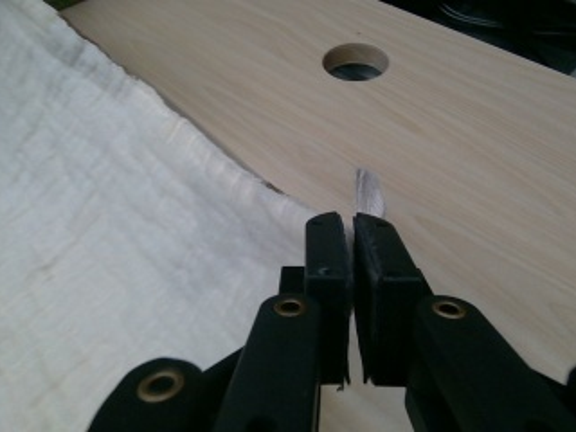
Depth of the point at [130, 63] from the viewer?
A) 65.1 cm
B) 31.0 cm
B) 31.0 cm
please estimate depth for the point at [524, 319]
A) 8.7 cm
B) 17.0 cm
B) 17.0 cm
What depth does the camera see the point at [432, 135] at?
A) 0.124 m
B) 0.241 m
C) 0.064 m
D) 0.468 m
B) 0.241 m
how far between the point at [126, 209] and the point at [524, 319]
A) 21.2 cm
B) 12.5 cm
A) 21.2 cm
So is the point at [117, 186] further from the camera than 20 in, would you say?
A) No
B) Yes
A) No
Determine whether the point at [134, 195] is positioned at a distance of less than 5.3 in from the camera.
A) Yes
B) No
B) No
